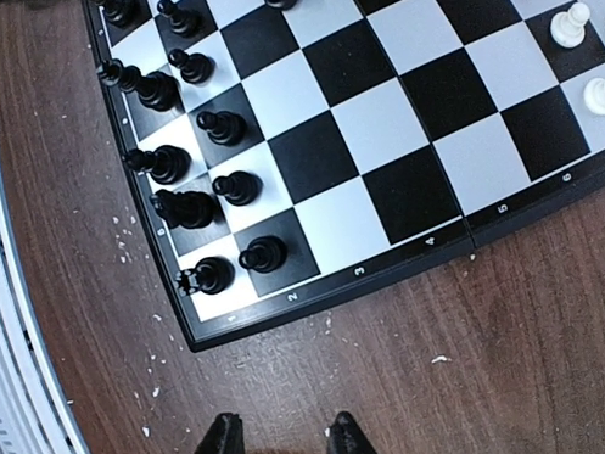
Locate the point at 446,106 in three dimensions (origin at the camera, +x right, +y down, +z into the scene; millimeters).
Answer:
(60, -49, 159)

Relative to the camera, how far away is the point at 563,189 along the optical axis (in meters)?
0.147

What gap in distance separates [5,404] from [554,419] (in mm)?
391

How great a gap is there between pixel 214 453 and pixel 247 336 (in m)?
0.132

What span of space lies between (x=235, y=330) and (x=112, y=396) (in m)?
0.117

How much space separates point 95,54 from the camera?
20.6 cm

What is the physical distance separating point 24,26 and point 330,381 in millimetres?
335

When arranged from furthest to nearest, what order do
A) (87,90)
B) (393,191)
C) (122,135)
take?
(87,90) > (122,135) > (393,191)

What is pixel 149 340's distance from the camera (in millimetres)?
221

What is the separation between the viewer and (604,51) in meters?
0.137

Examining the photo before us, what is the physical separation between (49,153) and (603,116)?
0.315 meters

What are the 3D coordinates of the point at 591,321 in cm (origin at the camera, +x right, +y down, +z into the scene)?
(13.5, 4.5, 15.9)

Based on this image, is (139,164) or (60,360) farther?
(60,360)

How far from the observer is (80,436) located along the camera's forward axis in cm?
24.3

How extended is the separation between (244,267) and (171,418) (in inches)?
4.69

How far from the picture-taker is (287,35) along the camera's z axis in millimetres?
175

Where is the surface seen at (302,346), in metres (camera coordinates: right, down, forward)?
(0.000, 0.058, 0.197)

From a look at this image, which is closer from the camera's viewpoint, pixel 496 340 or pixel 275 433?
pixel 496 340

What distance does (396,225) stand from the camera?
166mm

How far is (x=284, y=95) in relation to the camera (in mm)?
176

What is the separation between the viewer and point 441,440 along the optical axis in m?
0.179

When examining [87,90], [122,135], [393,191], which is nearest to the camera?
[393,191]

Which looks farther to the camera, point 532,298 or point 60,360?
point 60,360
